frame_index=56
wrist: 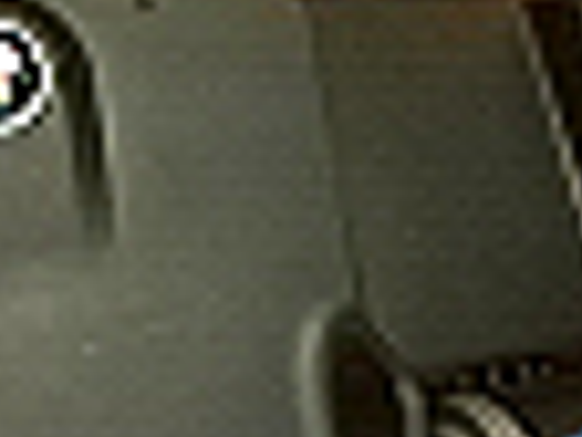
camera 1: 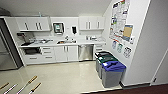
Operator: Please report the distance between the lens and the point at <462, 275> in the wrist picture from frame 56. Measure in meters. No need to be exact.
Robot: 0.55
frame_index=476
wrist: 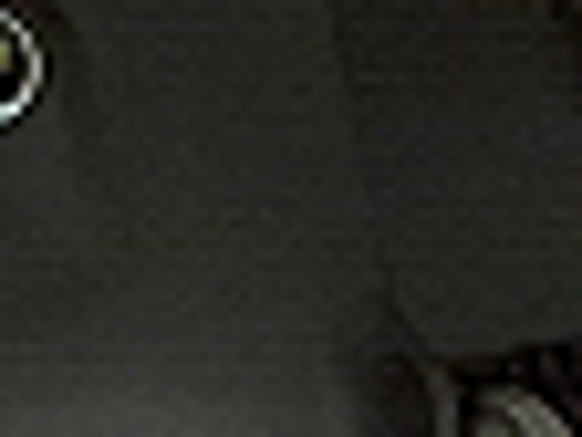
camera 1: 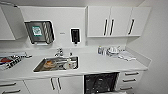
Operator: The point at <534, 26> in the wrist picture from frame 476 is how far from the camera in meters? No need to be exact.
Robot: 0.55
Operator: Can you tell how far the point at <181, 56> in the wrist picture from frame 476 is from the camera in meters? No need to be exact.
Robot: 0.45
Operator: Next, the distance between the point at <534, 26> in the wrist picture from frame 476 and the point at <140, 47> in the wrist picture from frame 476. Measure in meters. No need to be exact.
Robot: 0.24
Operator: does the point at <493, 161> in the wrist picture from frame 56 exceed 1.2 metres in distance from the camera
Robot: nope
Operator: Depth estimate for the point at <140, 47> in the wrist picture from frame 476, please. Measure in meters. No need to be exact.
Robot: 0.45
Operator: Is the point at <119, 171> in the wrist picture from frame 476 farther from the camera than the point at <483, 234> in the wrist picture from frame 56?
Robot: nope
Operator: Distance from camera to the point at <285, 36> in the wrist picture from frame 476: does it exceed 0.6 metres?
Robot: nope
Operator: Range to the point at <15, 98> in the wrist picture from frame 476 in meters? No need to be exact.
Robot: 0.42
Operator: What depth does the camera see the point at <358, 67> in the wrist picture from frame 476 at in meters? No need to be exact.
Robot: 0.51
